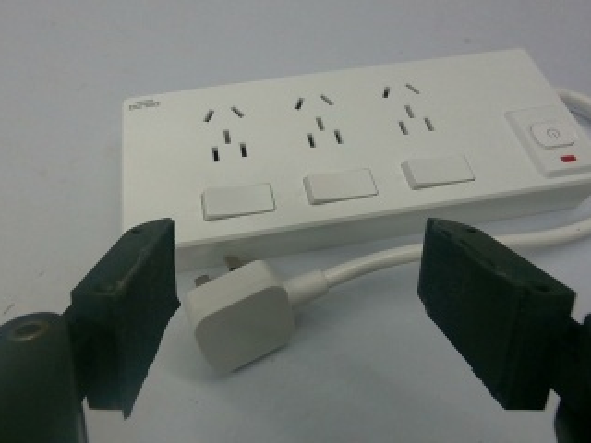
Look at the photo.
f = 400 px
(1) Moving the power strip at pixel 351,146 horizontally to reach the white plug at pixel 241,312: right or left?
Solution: left
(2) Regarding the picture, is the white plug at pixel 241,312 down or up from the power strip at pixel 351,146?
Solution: down
